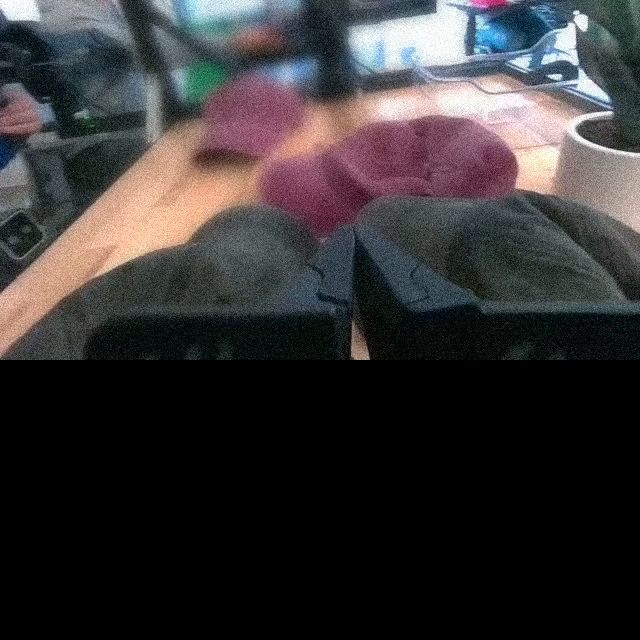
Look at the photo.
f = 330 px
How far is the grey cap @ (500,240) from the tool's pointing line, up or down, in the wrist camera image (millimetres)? 40 down
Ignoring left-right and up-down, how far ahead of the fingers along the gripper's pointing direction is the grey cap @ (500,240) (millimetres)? 63
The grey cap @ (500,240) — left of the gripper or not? No.
